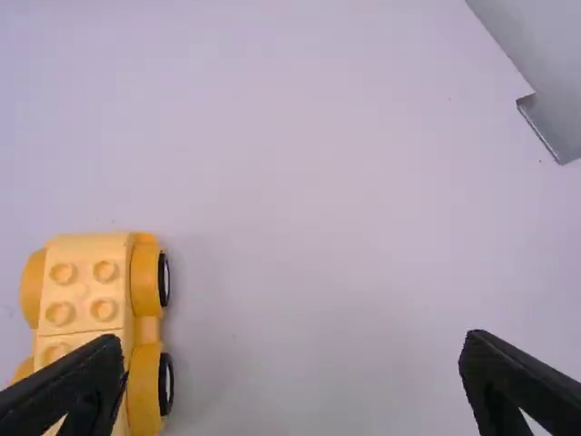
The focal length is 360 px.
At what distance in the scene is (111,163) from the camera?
207mm

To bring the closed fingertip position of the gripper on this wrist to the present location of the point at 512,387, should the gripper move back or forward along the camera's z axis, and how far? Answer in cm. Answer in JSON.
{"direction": "back", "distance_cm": 2.1}

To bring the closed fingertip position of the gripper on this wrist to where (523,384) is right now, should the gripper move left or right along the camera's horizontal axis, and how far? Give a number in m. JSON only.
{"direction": "right", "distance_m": 0.046}

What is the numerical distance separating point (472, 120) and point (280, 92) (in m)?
0.153

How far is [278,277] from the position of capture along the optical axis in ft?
0.661

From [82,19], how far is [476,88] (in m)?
0.300

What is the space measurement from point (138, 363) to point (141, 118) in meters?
0.148

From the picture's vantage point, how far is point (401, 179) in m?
0.242

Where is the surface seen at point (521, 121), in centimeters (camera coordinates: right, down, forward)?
(18.8, -8.3, 28.8)

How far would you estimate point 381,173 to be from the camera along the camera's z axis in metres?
0.241

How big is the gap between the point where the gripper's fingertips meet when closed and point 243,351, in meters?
0.098

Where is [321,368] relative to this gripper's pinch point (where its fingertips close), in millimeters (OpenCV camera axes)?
(15, 43, 93)

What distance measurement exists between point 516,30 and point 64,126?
0.377 metres

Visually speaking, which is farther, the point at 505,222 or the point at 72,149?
the point at 505,222

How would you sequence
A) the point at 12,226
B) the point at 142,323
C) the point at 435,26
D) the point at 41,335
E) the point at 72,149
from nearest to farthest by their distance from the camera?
the point at 41,335 < the point at 142,323 < the point at 12,226 < the point at 72,149 < the point at 435,26

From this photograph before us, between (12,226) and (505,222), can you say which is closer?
(12,226)

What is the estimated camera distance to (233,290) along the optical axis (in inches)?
7.65

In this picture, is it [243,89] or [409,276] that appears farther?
[243,89]

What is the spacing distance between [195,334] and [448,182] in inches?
7.63

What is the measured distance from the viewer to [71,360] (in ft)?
0.249

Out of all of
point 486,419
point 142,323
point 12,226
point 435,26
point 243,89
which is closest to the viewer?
point 486,419

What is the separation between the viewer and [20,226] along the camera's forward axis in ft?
0.607

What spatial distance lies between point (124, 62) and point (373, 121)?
0.572ft

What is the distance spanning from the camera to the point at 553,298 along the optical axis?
232mm

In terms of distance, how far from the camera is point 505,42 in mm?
332

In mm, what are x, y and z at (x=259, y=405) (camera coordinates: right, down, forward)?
(-16, 91, 176)

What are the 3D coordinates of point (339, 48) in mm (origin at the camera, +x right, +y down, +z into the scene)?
(38, -135, 276)
